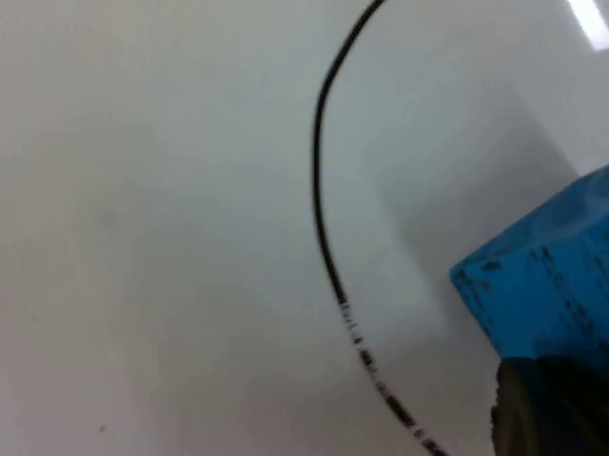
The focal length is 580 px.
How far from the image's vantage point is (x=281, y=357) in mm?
136

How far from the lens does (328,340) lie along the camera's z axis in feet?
0.46

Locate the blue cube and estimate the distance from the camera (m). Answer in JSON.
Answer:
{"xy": [542, 267], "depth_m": 0.111}

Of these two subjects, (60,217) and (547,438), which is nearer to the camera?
(547,438)

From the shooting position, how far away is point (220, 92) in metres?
0.14

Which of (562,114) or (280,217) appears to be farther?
(562,114)

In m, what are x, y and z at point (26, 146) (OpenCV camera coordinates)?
(-0.064, -0.021, 0.133)

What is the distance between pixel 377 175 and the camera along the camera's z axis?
0.15 metres

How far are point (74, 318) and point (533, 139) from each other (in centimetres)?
12.4

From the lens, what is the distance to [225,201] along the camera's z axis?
140 millimetres

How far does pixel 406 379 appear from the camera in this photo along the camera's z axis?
0.14 metres

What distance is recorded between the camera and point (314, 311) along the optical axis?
0.14m

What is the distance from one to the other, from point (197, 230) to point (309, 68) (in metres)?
0.05

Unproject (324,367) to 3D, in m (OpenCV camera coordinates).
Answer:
(0.004, 0.031, 0.138)

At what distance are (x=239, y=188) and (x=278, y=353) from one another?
4.1 cm

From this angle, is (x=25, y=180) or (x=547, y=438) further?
(x=25, y=180)

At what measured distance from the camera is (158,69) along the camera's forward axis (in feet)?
0.47
